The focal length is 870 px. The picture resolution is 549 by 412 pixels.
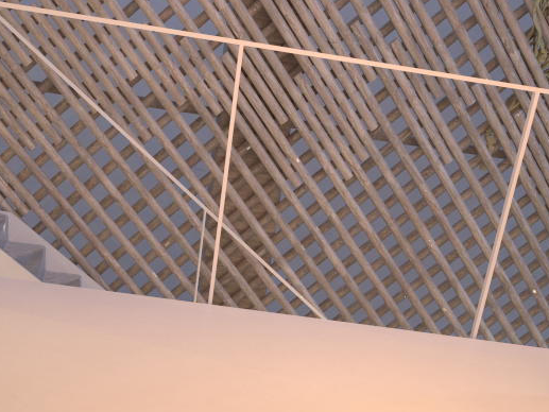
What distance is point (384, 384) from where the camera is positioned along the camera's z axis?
57.5 inches

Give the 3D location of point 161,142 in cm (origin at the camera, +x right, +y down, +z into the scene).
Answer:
(-37, -19, 312)

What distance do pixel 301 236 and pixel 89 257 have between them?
1.11 metres

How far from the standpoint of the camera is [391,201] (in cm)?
334

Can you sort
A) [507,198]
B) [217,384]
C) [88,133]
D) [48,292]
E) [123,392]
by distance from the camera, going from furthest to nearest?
[88,133] → [507,198] → [48,292] → [217,384] → [123,392]

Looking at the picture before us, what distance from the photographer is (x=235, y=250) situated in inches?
129

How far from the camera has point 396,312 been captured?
11.0 ft

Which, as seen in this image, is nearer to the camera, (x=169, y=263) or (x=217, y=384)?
(x=217, y=384)

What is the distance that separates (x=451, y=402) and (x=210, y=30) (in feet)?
11.3

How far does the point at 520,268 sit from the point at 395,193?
0.58m

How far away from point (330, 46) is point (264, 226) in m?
0.62

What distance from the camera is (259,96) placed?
3.24 m

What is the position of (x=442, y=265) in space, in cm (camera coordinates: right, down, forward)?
(62, 22, 336)

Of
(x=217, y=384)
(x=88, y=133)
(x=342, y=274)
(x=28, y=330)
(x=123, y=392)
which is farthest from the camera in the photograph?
(x=88, y=133)

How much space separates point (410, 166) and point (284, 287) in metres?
0.60

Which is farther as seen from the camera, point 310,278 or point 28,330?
point 310,278

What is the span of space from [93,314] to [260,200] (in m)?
1.62

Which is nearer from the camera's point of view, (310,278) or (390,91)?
(390,91)

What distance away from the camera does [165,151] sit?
10.4ft

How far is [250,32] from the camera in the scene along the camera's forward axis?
3122mm

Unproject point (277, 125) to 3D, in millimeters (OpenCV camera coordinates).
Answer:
(10, -250, 3238)

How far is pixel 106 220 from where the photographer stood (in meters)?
3.11

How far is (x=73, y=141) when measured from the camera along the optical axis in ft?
10.0
